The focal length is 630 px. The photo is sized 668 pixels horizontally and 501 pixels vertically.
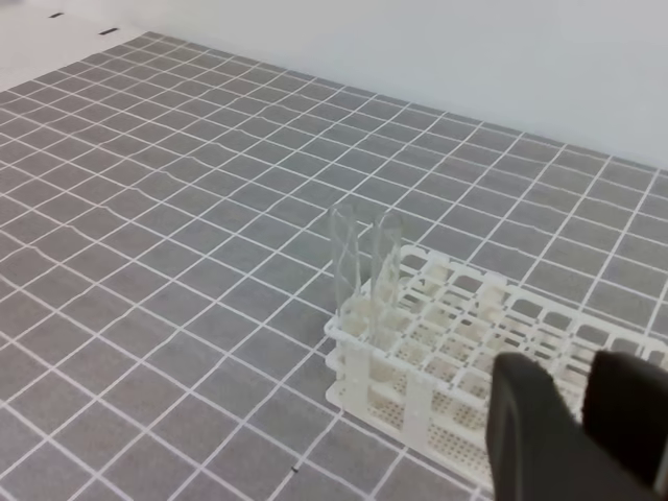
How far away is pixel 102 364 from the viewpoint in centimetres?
44.2

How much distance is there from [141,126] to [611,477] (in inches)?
28.42

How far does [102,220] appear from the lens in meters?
0.581

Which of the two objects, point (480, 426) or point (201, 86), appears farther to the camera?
point (201, 86)

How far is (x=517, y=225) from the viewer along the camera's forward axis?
22.56 inches

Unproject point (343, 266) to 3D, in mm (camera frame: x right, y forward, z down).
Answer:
(18, 524, -1)

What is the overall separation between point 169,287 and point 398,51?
1.395 feet

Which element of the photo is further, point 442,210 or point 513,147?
point 513,147

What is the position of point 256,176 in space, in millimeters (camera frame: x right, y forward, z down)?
(-67, 641, -92)

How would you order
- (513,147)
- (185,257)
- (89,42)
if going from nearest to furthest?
(185,257)
(513,147)
(89,42)

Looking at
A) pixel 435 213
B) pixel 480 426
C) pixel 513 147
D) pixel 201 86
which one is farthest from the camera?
pixel 201 86

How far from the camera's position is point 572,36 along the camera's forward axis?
0.635m

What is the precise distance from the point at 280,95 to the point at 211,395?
1.582 ft

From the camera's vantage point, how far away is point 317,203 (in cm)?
60.4

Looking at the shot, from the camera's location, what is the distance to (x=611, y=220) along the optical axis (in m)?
0.579

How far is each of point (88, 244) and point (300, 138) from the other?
0.267 metres

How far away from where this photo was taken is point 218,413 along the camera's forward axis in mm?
408

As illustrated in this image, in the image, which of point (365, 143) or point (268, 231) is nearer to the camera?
point (268, 231)

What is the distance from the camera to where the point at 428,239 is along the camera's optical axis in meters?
0.557

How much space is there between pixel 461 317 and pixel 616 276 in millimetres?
203

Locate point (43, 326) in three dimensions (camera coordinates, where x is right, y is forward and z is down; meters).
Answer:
(-0.206, 0.472, 0.043)

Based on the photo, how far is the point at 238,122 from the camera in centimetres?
73.9

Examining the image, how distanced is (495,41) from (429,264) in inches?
14.64
